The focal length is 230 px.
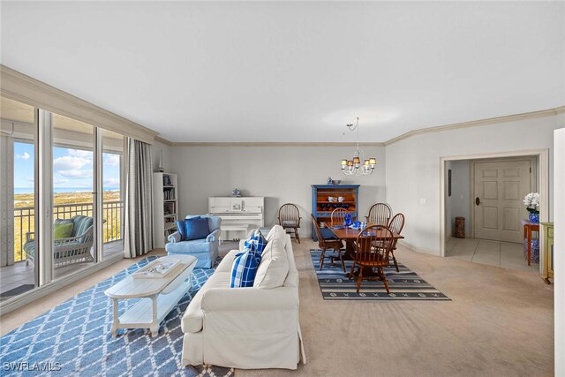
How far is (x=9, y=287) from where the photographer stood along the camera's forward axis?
2824mm

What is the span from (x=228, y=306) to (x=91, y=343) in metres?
1.46

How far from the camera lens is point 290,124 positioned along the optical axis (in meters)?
4.50

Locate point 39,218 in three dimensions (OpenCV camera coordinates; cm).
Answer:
(-308, 38, 297)

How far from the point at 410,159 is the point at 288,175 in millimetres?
2929

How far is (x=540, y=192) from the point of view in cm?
376

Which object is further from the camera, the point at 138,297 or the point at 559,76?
the point at 559,76

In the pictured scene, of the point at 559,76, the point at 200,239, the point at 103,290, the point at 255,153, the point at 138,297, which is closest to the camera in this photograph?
the point at 138,297

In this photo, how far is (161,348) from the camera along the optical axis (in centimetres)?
207

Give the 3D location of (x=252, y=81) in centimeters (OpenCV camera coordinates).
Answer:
(-34, -121, 266)

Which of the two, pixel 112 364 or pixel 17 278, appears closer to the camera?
pixel 112 364

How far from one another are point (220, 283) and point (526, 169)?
727cm

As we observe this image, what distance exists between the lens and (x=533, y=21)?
1.72 metres

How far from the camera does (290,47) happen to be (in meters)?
2.02

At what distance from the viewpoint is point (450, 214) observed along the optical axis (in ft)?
21.3

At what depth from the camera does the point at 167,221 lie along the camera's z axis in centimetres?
579

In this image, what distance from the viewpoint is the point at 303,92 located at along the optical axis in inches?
116

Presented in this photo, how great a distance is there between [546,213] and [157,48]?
5736 mm

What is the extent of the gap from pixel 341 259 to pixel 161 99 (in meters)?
3.58

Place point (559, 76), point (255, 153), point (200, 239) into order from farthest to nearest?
point (255, 153) → point (200, 239) → point (559, 76)

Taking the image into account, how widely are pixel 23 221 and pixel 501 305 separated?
19.5 ft

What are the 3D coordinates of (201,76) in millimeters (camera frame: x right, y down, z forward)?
(-879, -1220, 2557)
